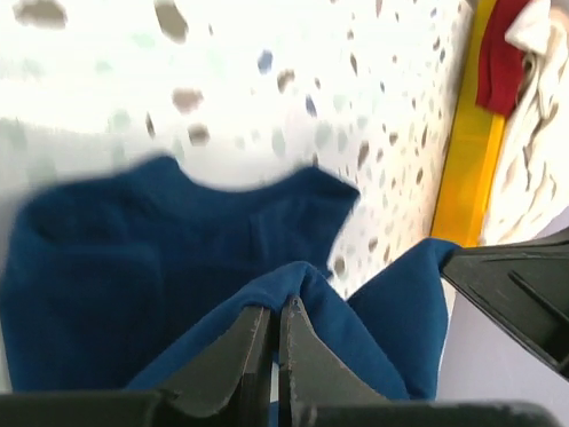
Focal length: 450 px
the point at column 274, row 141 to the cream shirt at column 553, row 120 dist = 16.0 inches
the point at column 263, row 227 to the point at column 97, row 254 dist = 4.4 inches
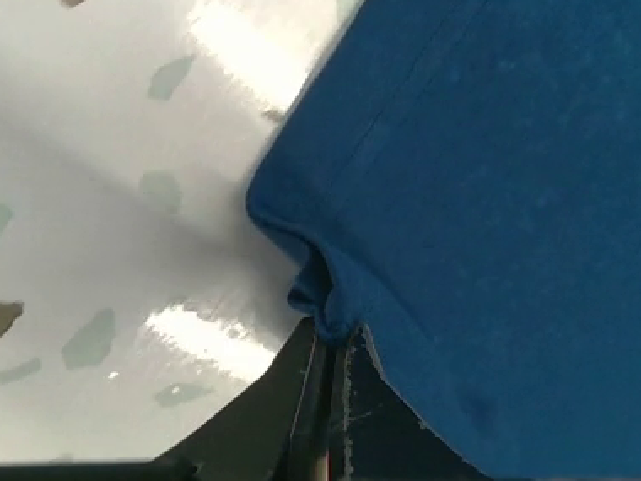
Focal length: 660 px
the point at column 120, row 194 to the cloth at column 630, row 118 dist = 5.8 inches
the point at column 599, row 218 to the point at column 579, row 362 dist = 2.0 inches
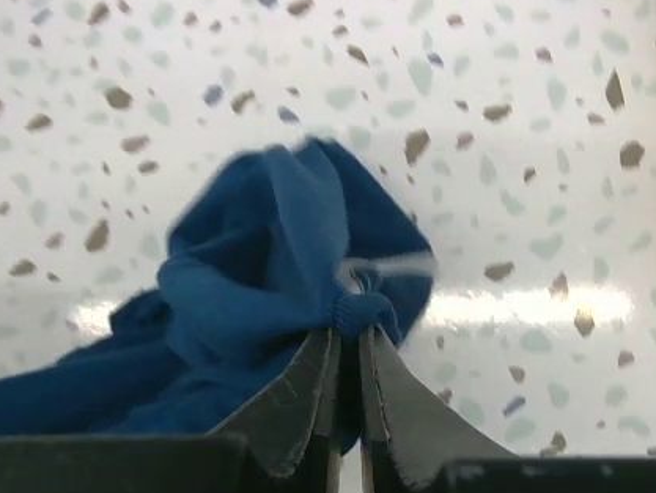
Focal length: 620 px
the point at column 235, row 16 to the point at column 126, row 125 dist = 4.4 inches
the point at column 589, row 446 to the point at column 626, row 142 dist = 7.7 inches
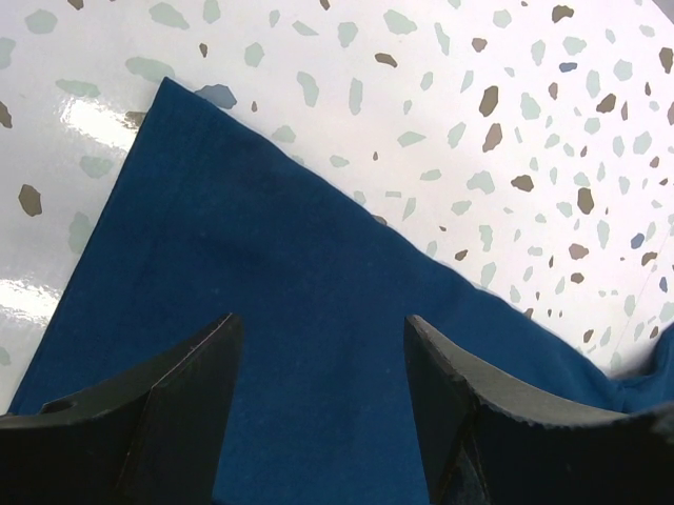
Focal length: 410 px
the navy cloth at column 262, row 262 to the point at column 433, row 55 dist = 6.2 inches
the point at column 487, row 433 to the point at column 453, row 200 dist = 8.2 inches
